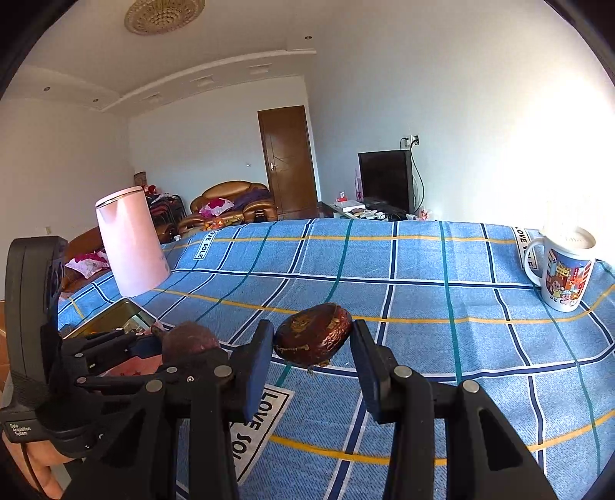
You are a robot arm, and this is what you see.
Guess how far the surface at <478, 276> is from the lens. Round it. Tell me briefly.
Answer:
From the viewpoint of this photo, the surface at <478, 276> is 27cm away.
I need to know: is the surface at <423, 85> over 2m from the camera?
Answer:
No.
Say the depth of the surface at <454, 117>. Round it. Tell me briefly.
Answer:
The distance from the camera to the surface at <454, 117> is 96cm.
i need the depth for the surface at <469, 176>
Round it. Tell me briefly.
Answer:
From where the picture was taken, the surface at <469, 176> is about 103cm away.
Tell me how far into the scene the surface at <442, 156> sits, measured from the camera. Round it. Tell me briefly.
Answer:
The surface at <442, 156> has a depth from the camera of 118cm.
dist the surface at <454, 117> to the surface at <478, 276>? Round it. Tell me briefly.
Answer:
The surface at <454, 117> and the surface at <478, 276> sit about 124cm from each other.
